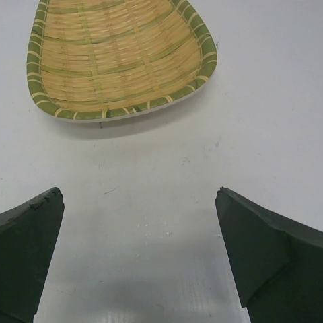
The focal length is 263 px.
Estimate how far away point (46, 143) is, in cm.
23.6
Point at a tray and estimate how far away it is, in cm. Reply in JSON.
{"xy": [121, 56], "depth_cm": 26.8}
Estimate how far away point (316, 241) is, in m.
0.076
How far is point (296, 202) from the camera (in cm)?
19.1
